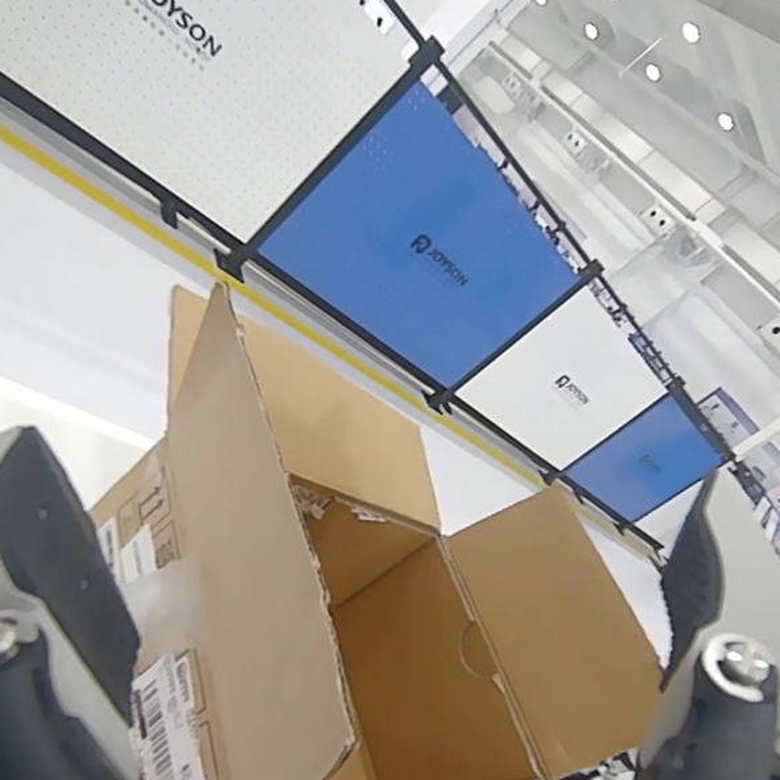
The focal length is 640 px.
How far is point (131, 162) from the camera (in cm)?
233.8
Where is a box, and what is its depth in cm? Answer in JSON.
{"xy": [384, 685], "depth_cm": 60.6}
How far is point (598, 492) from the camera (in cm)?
507.5
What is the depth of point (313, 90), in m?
2.310
